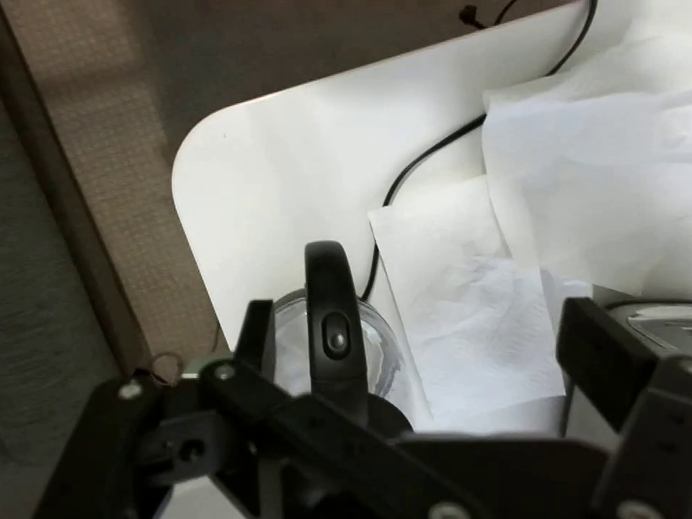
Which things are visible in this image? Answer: Visible are a black gripper, a white surface, white paper sheets, a black cable, a clear rounded object and a black handle-like part with an oval button.
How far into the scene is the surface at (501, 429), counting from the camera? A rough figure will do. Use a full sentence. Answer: The range from the camera to the surface at (501, 429) is 64 centimetres.
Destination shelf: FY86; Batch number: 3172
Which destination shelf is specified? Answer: The specified destination shelf is FY86.
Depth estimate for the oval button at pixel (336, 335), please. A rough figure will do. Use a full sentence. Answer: The oval button at pixel (336, 335) sits 37 centimetres from the camera.
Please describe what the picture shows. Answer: The picture shows a black gripper above a white surface with a rounded corner, on which there are white paper sheets, a black cable, and a clear rounded object beside a black handle-like part.
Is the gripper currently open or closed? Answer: The gripper is open.
